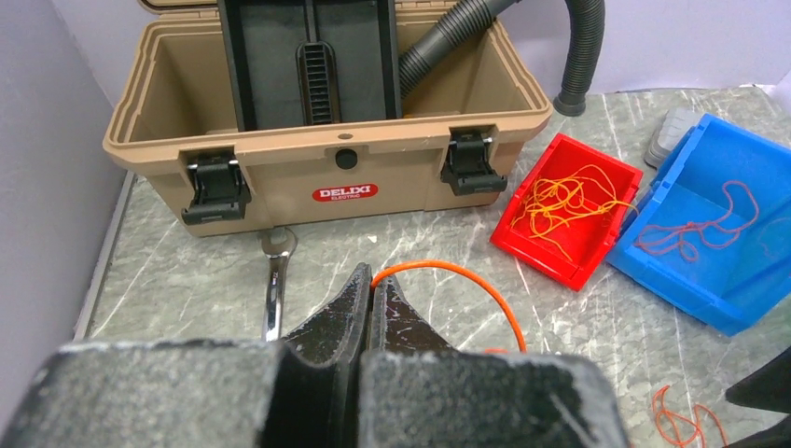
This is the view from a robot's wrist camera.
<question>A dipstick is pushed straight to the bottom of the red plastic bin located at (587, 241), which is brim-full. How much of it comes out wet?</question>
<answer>Around 7.4 cm.</answer>
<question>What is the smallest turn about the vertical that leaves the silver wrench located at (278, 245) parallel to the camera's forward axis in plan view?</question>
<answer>Around 13 deg.</answer>
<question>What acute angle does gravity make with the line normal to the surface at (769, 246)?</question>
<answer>Around 89 deg.</answer>
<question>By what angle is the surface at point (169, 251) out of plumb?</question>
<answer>Around 90 deg.</answer>
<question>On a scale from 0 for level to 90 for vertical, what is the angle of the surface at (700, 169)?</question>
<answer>Around 88 deg.</answer>
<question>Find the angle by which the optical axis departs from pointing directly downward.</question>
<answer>Around 36 deg.</answer>
